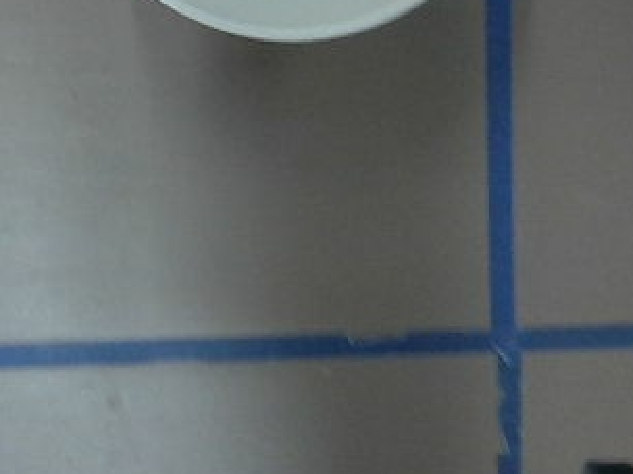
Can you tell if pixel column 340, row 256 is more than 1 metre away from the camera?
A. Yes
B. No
B
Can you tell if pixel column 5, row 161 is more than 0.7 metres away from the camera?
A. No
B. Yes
A
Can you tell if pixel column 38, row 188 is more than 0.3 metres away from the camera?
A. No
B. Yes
B
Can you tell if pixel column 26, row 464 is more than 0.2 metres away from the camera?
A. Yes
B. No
A
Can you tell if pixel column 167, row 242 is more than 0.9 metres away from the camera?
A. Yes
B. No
B
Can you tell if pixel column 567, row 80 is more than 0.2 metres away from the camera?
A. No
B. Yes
B
